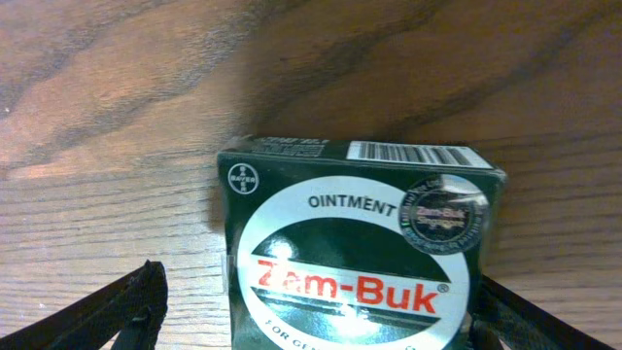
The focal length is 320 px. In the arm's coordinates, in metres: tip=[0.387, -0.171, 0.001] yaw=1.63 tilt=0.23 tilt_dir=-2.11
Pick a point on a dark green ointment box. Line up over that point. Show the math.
Dark green ointment box: pixel (360, 217)
Where the gripper would land: (307, 289)
Gap right in the image ≈ 0.014 m
Gap up in the image ≈ 0.030 m
Image right, in the arm's axes = (cos(yaw), sin(yaw)) = (cos(1.63), sin(1.63)) = (-0.059, 0.998)
Image up, in the arm's axes = (-sin(yaw), cos(yaw)) = (-0.998, -0.059)
Move = gap right × image right + gap up × image up = 0.014 × (-0.059, 0.998) + 0.030 × (-0.998, -0.059) = (-0.031, 0.012) m
New position = tip + move = (0.387, -0.171) + (-0.031, 0.012) = (0.356, -0.159) m
Length of the move = √((-0.031)² + 0.012²) = 0.033 m
Lined up before moving (within 0.02 m)? 0.033 ≥ 0.02, so no
